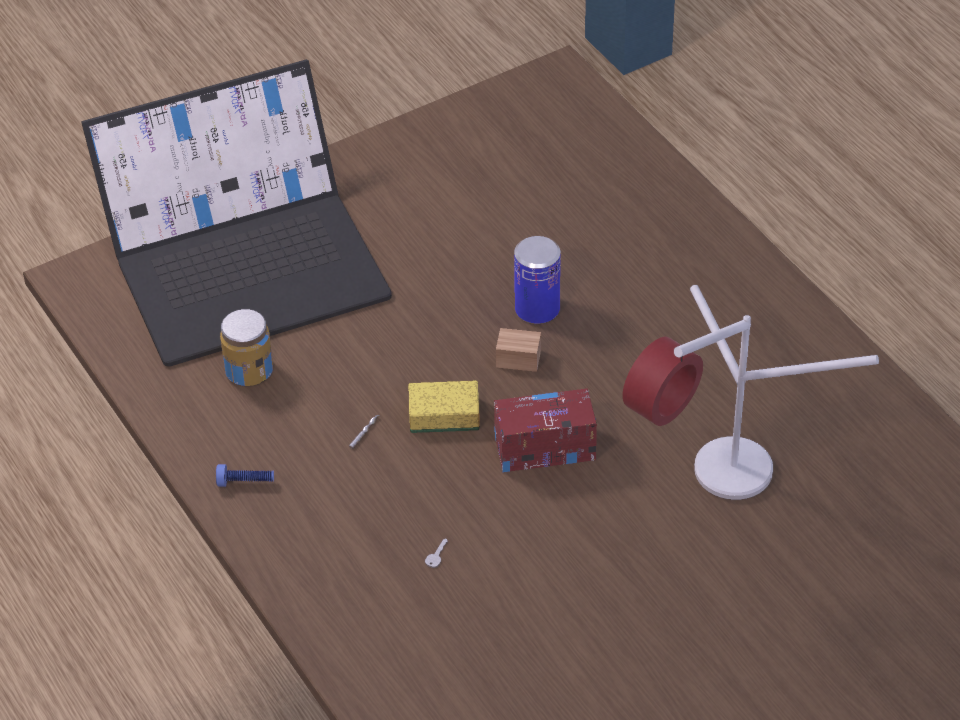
Of pixel x=445, y=617 and the laptop near x=229, y=211, which has the smaller depth?
Answer: Closer: pixel x=445, y=617
Guess how far the jar near x=246, y=347 is from the lens.
Answer: Roughly 3.41 m.
Is the sponge near x=444, y=406 out past 2 m from the camera?
Answer: yes
Which is at less depth: pixel x=183, y=352 or pixel x=665, y=361?
Answer: Pixel x=665, y=361 sits closer.
